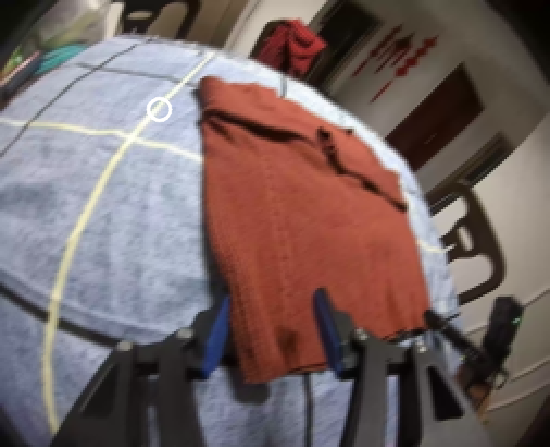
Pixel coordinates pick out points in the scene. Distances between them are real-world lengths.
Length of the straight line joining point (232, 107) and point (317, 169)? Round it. About 12 centimetres.
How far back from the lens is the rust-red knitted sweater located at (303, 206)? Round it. About 19 centimetres.
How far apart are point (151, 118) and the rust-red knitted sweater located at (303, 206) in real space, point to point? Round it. About 18 centimetres.
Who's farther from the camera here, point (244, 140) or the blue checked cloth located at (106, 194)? Point (244, 140).
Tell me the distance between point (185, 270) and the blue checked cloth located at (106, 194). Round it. About 8 centimetres.
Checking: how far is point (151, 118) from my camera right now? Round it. About 16 centimetres.
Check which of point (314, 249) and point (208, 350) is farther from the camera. Point (314, 249).
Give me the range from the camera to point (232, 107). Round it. About 20 centimetres.
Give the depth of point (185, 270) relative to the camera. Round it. About 12 centimetres.
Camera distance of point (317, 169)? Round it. About 24 centimetres.
